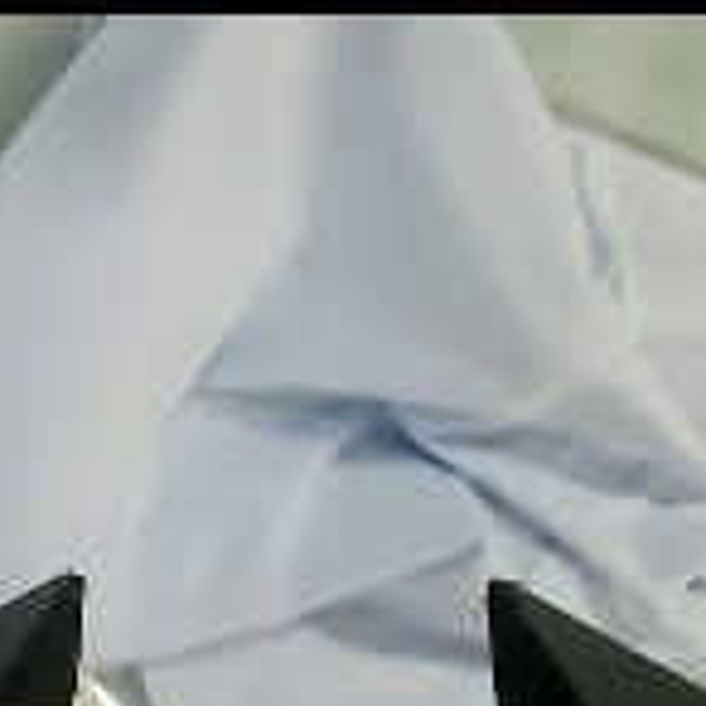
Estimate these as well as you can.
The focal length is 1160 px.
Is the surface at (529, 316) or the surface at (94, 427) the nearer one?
The surface at (94, 427).
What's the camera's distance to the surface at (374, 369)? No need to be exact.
37 centimetres.
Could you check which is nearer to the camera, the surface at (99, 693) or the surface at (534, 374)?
The surface at (99, 693).
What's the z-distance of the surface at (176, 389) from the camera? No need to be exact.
32 centimetres.
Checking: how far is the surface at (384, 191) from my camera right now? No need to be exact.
35 centimetres.
